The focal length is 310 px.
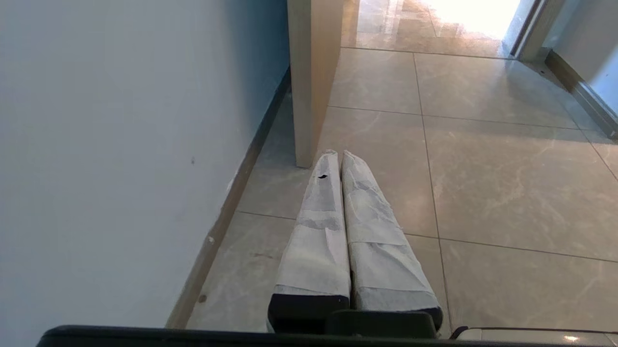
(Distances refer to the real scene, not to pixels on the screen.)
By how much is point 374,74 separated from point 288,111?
0.521 meters

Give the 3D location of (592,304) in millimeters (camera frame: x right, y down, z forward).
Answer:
(674, 299, 744)

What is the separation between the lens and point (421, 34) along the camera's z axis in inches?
74.55

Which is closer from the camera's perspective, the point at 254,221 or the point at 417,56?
the point at 254,221

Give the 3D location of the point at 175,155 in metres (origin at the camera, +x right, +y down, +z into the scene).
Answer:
(-0.260, -0.045, 0.614)

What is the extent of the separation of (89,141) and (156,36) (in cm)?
21.4

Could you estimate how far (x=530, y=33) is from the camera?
155.6 cm

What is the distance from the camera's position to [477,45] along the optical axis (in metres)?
1.788

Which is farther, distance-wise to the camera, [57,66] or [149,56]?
[149,56]

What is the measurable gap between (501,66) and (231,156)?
4.897ft

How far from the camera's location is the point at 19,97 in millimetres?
315

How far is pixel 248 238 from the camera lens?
0.877 metres

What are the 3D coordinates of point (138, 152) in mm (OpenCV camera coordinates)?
(-274, -43, 505)

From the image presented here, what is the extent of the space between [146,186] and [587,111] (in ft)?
5.469

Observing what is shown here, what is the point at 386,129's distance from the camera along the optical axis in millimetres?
1227

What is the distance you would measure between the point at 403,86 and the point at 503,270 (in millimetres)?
934

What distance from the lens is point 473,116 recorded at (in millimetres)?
1289

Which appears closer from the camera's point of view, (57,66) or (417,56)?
(57,66)

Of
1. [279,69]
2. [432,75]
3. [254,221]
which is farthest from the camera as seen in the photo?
[432,75]

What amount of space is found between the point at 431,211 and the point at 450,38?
138.5 centimetres

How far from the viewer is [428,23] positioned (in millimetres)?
2035

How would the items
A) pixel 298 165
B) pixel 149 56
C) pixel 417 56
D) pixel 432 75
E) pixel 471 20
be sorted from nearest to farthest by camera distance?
pixel 149 56 → pixel 298 165 → pixel 432 75 → pixel 417 56 → pixel 471 20

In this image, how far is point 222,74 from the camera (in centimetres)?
77.9
